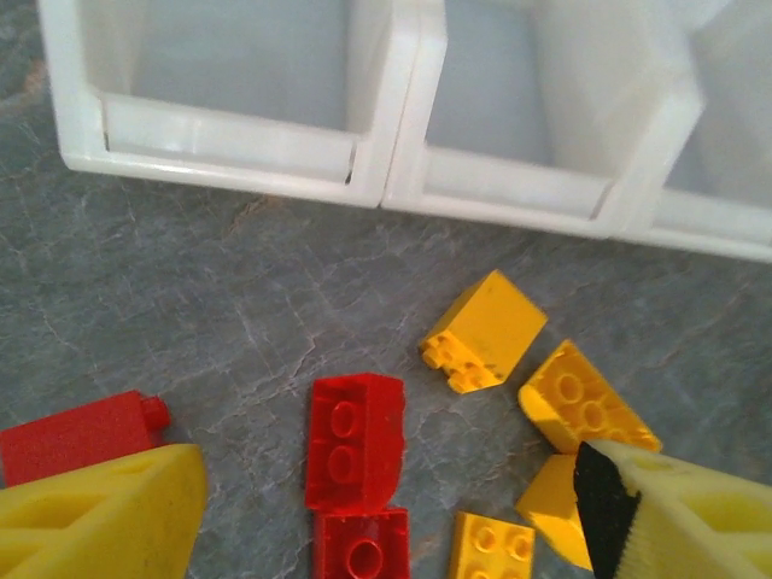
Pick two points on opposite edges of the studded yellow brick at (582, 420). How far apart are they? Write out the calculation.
True size ~ 3.7 cm
Edges: (553, 447), (615, 392)
Size in pixels = sqrt((615 - 553)**2 + (447 - 392)**2) = 83 px
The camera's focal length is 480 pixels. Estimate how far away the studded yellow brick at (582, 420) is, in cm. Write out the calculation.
Distance = focal length * true size / size in pixels = 480 * 3.7 / 83 = 21.4 cm
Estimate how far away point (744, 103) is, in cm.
28.6
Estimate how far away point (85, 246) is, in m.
0.19
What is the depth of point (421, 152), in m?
0.19
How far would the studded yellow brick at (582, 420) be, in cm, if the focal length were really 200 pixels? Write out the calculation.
Distance = focal length * true size / size in pixels = 200 * 3.7 / 83 = 8.9 cm
